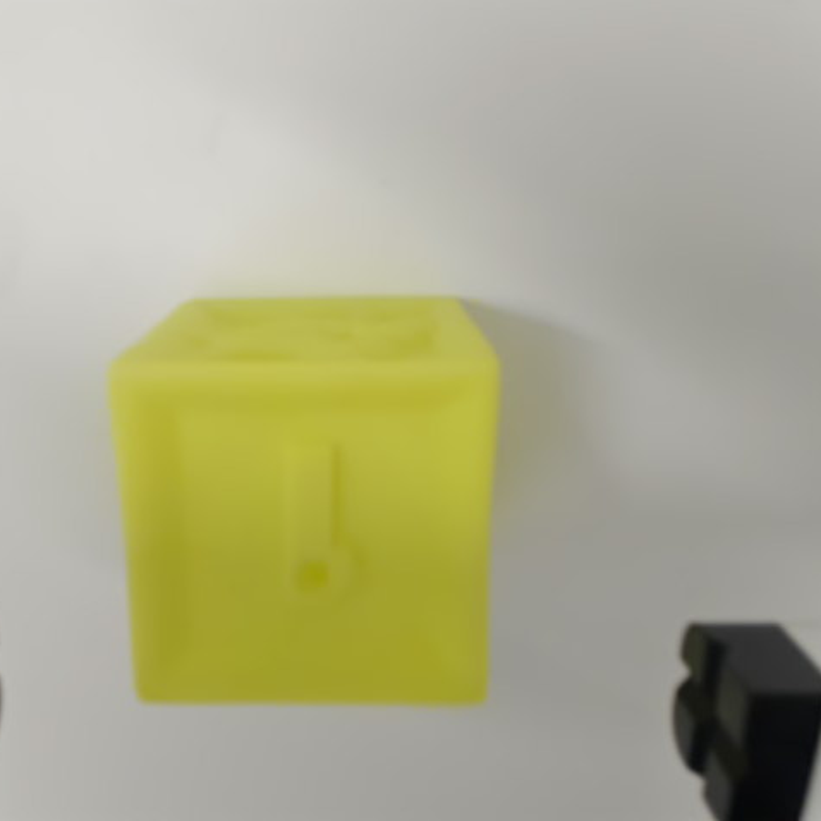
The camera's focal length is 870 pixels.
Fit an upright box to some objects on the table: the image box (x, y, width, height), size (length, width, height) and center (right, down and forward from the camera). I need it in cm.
1. yellow cube block: [110, 299, 388, 403], [5.4, 5.3, 5.2], [-1.7, 1.1, 15.0] cm

